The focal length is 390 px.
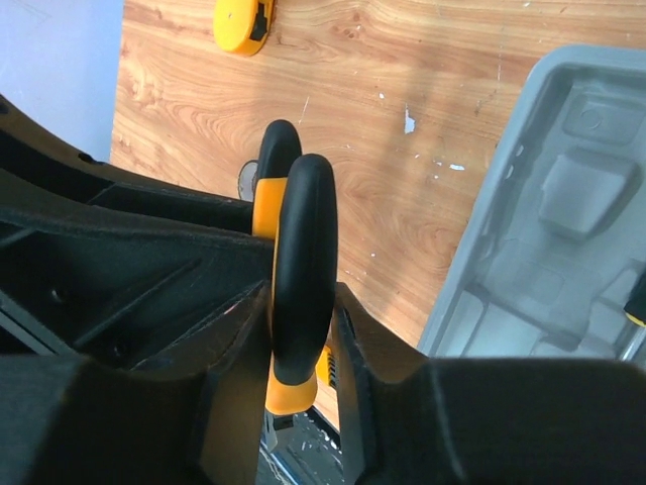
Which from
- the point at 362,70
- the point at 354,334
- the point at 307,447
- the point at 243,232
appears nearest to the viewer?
the point at 354,334

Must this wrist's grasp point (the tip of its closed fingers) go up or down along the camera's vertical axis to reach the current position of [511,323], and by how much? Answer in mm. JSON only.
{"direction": "down", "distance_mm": 23}

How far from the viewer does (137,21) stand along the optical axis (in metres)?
0.485

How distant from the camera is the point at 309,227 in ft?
0.336

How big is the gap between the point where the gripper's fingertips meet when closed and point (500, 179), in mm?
106

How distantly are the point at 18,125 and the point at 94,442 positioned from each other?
0.142 meters

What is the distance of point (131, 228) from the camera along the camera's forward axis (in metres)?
0.124

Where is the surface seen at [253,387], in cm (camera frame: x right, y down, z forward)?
(-1.7, 3.7, 9.8)

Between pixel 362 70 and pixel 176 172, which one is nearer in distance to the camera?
pixel 362 70

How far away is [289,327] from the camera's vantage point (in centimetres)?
11.7

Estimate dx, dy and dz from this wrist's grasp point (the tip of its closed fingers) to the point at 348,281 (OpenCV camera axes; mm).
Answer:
(27, 10, 130)

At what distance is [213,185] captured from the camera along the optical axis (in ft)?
1.285

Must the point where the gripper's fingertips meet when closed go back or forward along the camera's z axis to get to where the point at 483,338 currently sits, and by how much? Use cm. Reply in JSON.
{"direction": "forward", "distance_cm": 5.7}

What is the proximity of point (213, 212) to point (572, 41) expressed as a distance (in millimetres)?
177

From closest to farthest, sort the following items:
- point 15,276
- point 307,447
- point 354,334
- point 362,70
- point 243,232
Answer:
point 354,334 < point 15,276 < point 243,232 < point 362,70 < point 307,447

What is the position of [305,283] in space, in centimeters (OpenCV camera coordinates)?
(-0.4, 1.2, 10.9)

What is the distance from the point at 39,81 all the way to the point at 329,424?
575 mm

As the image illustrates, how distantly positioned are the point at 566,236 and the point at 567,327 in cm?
4.2

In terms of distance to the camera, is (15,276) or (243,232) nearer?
(15,276)

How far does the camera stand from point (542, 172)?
0.182 meters

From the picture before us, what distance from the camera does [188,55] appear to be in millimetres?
409

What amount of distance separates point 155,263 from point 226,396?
3.07 inches

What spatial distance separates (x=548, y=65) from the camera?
6.43 inches

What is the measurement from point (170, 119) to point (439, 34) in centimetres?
32.9

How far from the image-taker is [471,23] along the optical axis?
20.7 centimetres

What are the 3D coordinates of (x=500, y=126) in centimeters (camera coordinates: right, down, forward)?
(9.3, -5.8, 20.1)
